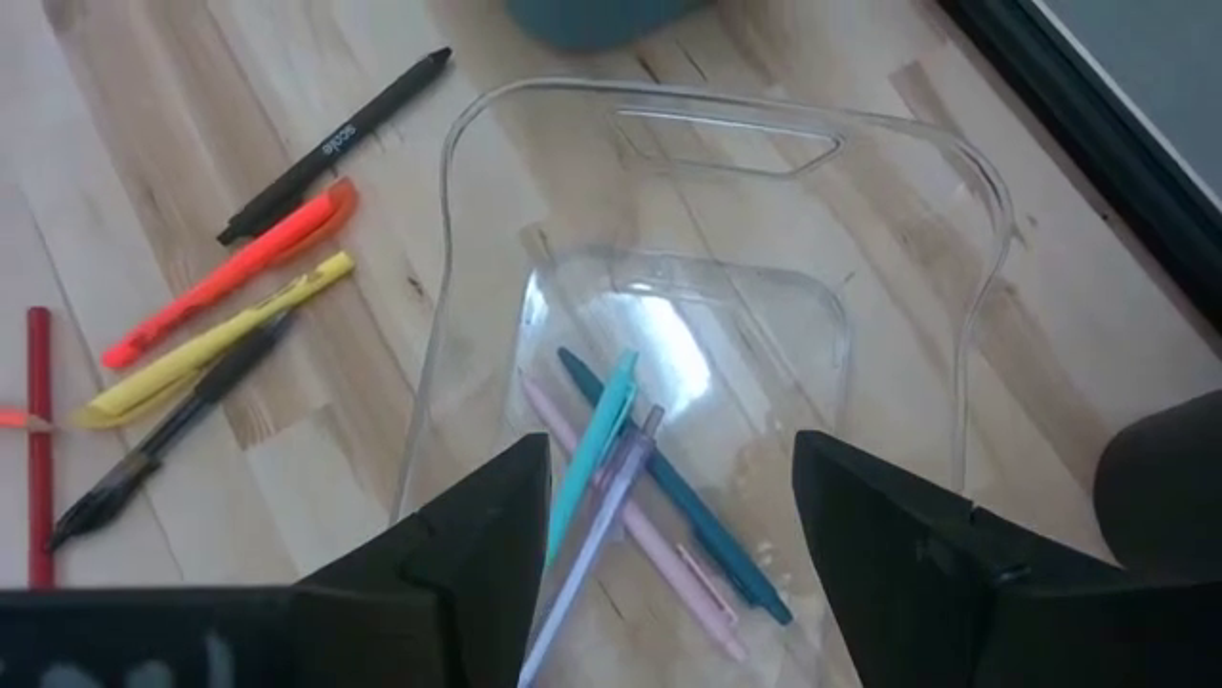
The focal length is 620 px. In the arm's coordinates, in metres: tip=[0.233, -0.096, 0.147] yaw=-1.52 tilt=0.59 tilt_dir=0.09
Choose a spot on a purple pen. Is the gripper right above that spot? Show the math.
Purple pen: pixel (634, 450)
Going straight down, the gripper lands at: (646, 477)
Offset right in the picture ≈ -0.005 m
Offset up in the picture ≈ 0.010 m
Picture right, in the arm's axes = (cos(yaw), sin(yaw)) = (cos(-1.52), sin(-1.52)) = (0.051, -0.999)
Picture up, in the arm's axes = (-sin(yaw), cos(yaw)) = (0.999, 0.051)
Move = offset right × picture right + offset up × picture up = -0.005 × (0.051, -0.999) + 0.010 × (0.999, 0.051) = (0.010, 0.006) m
Target = tip + move = (0.233, -0.096) + (0.010, 0.006) = (0.243, -0.090) m
Distance to move = √(0.010² + 0.006²) = 0.012 m
Lined up (within 0.02 m)? 0.012 < 0.02, so yes
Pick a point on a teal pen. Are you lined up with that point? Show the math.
Teal pen: pixel (613, 409)
Going straight down, the gripper lands at: (646, 477)
Offset right in the picture ≈ -0.014 m
Offset up in the picture ≈ 0.026 m
Picture right, in the arm's axes = (cos(yaw), sin(yaw)) = (cos(-1.52), sin(-1.52)) = (0.051, -0.999)
Picture up, in the arm's axes = (-sin(yaw), cos(yaw)) = (0.999, 0.051)
Move = offset right × picture right + offset up × picture up = -0.014 × (0.051, -0.999) + 0.026 × (0.999, 0.051) = (0.025, 0.015) m
Target = tip + move = (0.233, -0.096) + (0.025, 0.015) = (0.258, -0.081) m
Distance to move = √(0.025² + 0.015²) = 0.029 m
Lined up (within 0.02 m)? 0.029 ≥ 0.02, so no
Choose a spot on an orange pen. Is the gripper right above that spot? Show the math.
Orange pen: pixel (316, 220)
Going straight down, the gripper lands at: (646, 477)
Offset right in the picture ≈ -0.154 m
Offset up in the picture ≈ 0.117 m
Picture right, in the arm's axes = (cos(yaw), sin(yaw)) = (cos(-1.52), sin(-1.52)) = (0.051, -0.999)
Picture up, in the arm's axes = (-sin(yaw), cos(yaw)) = (0.999, 0.051)
Move = offset right × picture right + offset up × picture up = -0.154 × (0.051, -0.999) + 0.117 × (0.999, 0.051) = (0.109, 0.160) m
Target = tip + move = (0.233, -0.096) + (0.109, 0.160) = (0.342, 0.064) m
Distance to move = √(0.109² + 0.160²) = 0.194 m
Lined up (within 0.02 m)? 0.194 ≥ 0.02, so no
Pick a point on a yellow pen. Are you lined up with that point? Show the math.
Yellow pen: pixel (167, 375)
Going straight down, the gripper lands at: (646, 477)
Offset right in the picture ≈ -0.212 m
Offset up in the picture ≈ 0.043 m
Picture right, in the arm's axes = (cos(yaw), sin(yaw)) = (cos(-1.52), sin(-1.52)) = (0.051, -0.999)
Picture up, in the arm's axes = (-sin(yaw), cos(yaw)) = (0.999, 0.051)
Move = offset right × picture right + offset up × picture up = -0.212 × (0.051, -0.999) + 0.043 × (0.999, 0.051) = (0.032, 0.214) m
Target = tip + move = (0.233, -0.096) + (0.032, 0.214) = (0.265, 0.118) m
Distance to move = √(0.032² + 0.214²) = 0.216 m
Lined up (within 0.02 m)? 0.216 ≥ 0.02, so no
